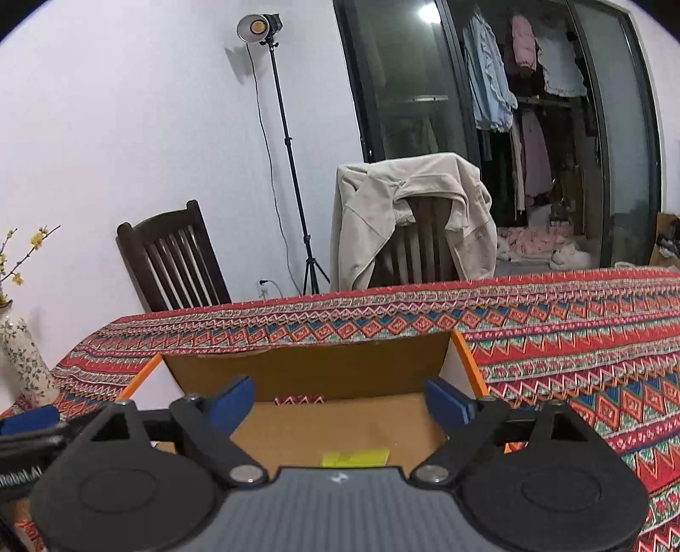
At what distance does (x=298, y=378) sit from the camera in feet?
1.043

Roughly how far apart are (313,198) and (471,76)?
1.636 meters

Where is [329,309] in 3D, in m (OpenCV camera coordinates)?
(-0.019, 0.004, 0.529)

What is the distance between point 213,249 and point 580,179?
12.450 ft

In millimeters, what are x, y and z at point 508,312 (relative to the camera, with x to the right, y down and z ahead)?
(246, 8, 419)

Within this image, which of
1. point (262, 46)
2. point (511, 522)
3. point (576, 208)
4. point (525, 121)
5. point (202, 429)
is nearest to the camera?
point (511, 522)

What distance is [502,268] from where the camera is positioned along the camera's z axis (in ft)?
7.899

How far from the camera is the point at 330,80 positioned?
144.6 centimetres

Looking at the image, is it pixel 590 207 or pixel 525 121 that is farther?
pixel 590 207

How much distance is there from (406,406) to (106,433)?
273 millimetres

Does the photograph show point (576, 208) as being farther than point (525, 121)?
Yes

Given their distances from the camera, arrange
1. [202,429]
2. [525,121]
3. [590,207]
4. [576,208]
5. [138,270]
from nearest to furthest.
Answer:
[202,429]
[138,270]
[525,121]
[590,207]
[576,208]

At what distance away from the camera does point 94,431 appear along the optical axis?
0.198 ft

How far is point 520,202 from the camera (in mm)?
2571

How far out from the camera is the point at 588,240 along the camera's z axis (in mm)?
2605

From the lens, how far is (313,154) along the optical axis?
1.598 m

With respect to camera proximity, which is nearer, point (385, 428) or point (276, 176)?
point (385, 428)

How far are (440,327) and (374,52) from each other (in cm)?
186.2

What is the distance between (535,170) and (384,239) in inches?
101.50

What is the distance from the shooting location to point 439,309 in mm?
467

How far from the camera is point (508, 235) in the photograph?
2891 mm

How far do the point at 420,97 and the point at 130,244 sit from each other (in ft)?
5.766

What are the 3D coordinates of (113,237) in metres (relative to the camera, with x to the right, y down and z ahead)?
(-0.625, -0.191, 0.689)
